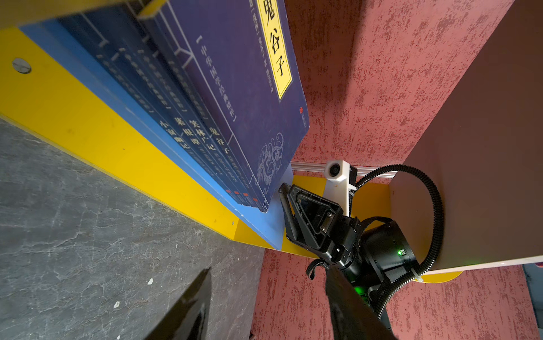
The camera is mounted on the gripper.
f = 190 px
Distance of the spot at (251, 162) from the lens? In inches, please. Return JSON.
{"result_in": 6.2}
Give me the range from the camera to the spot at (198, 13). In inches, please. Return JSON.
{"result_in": 3.3}
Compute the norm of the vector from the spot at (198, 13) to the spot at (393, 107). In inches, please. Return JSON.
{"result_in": 24.6}
